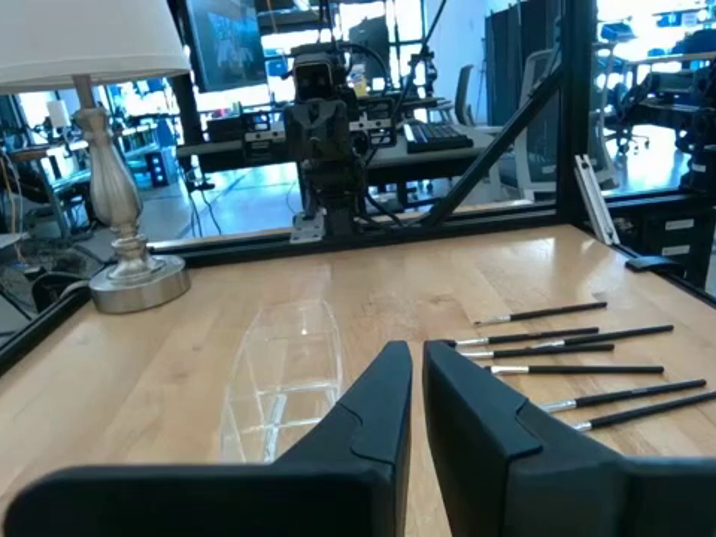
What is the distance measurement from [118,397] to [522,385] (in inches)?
14.19

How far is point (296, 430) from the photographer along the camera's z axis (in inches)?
14.71

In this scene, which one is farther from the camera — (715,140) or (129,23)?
(715,140)

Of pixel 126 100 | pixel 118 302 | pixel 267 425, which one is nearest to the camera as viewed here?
pixel 267 425

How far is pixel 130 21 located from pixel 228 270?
0.362 metres

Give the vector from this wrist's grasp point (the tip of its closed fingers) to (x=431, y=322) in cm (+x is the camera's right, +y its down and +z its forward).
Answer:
(6.7, 3.8, 40.5)

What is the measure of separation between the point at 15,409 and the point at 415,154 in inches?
40.94

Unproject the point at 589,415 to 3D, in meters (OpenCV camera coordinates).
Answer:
(0.169, 0.107, 0.348)

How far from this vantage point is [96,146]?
60.4 centimetres

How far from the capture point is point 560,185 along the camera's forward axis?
2.492 ft

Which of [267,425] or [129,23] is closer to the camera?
[267,425]

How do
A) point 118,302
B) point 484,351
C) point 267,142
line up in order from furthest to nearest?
1. point 267,142
2. point 118,302
3. point 484,351

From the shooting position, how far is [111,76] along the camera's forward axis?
52.7cm

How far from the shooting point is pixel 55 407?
0.441 m

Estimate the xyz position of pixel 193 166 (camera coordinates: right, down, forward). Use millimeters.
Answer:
(-442, -274, 1302)

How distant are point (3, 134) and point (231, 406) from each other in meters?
4.858

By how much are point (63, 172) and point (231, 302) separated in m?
4.814

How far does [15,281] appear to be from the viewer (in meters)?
2.918

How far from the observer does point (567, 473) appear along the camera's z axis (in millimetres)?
44

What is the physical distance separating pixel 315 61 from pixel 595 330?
431mm

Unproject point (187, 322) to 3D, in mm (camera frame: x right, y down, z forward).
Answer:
(-207, 66, 587)

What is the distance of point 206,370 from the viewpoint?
0.473 m

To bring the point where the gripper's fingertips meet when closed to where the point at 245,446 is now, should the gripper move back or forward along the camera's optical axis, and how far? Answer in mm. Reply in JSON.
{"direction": "forward", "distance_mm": 252}

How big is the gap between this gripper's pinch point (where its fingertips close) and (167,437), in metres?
0.337

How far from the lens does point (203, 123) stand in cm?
124.1

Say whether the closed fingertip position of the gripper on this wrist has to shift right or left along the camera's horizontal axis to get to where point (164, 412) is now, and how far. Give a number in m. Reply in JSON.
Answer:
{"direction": "left", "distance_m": 0.178}
